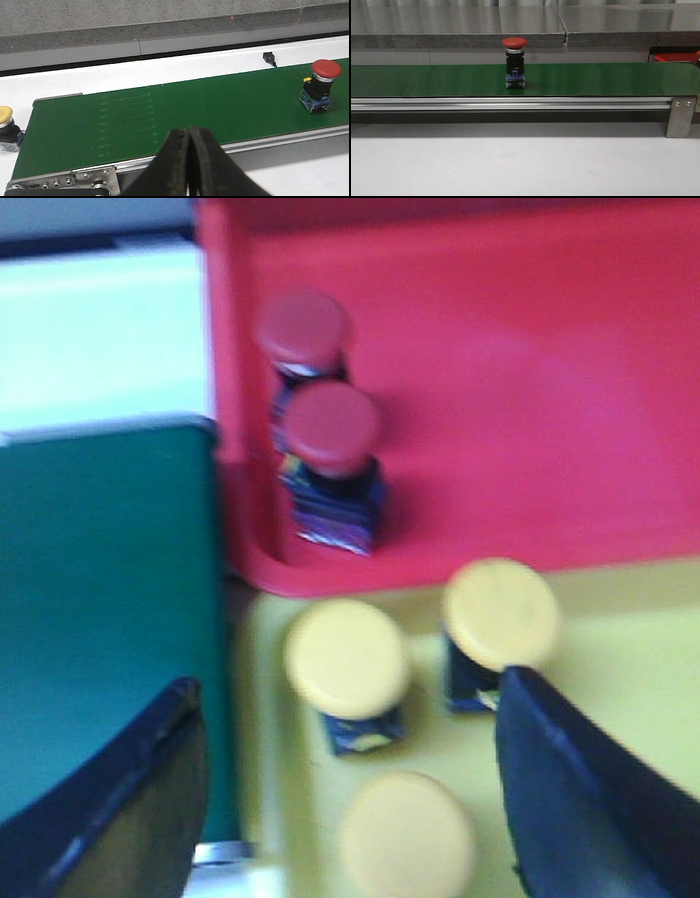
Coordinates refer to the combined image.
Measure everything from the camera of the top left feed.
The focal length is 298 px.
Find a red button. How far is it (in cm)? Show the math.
Position in the image: (319, 86)
Opposite edges: (309, 112), (329, 59)
Size in pixels = √((329 - 309)² + (112 - 59)²) = 57 px
True size ≈ 8.1 cm
Depth = focal length × true size / size in pixels = 298 × 8.1 / 57 = 42.3 cm
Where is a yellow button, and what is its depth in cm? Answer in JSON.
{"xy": [4, 128], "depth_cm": 46.3}
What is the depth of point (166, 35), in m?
0.66
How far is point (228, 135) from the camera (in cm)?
41.9
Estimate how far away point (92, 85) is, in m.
0.62
